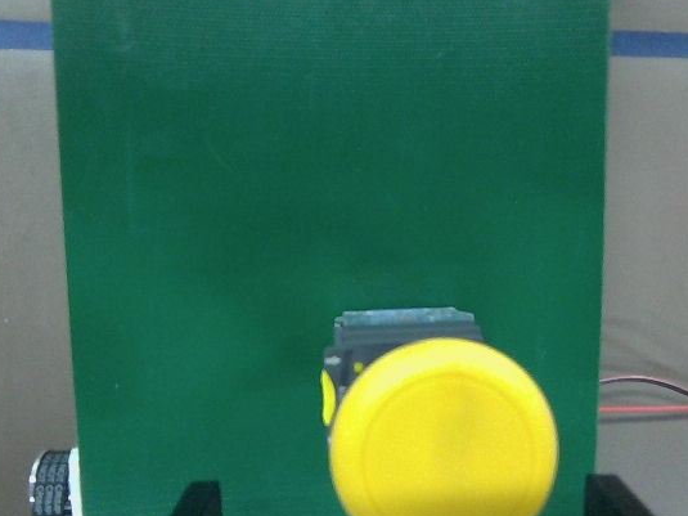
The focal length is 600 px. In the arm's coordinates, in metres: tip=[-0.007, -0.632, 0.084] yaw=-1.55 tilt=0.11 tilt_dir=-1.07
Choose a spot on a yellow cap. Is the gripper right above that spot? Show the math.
Yellow cap: pixel (445, 443)
Where the gripper would land: (398, 490)
Offset right in the picture ~ 0.005 m
Offset up in the picture ~ 0.025 m
Picture right, in the arm's axes = (cos(yaw), sin(yaw)) = (cos(-1.55), sin(-1.55)) = (0.021, -1.000)
Picture up, in the arm's axes = (-sin(yaw), cos(yaw)) = (1.000, 0.021)
Move = offset right * picture right + offset up * picture up = 0.005 * (0.021, -1.000) + 0.025 * (1.000, 0.021) = (0.025, -0.004) m
Goal = tip + move = (-0.007, -0.632) + (0.025, -0.004) = (0.018, -0.636) m
Length of the move = sqrt(0.025**2 + (-0.004)**2) = 0.025 m
Lined up (within 0.02 m)? 0.025 >= 0.02, so no
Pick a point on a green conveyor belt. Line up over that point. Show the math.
Green conveyor belt: pixel (298, 146)
Where the gripper would land: (398, 490)
Offset right in the picture ~ -0.024 m
Offset up in the picture ~ 0.093 m
Picture right, in the arm's axes = (cos(yaw), sin(yaw)) = (cos(-1.55), sin(-1.55)) = (0.021, -1.000)
Picture up, in the arm's axes = (-sin(yaw), cos(yaw)) = (1.000, 0.021)
Move = offset right * picture right + offset up * picture up = -0.024 * (0.021, -1.000) + 0.093 * (1.000, 0.021) = (0.092, 0.026) m
Goal = tip + move = (-0.007, -0.632) + (0.092, 0.026) = (0.085, -0.606) m
Length of the move = sqrt(0.092**2 + 0.026**2) = 0.096 m
Already lined up (within 0.02 m)? 0.096 >= 0.02, so no
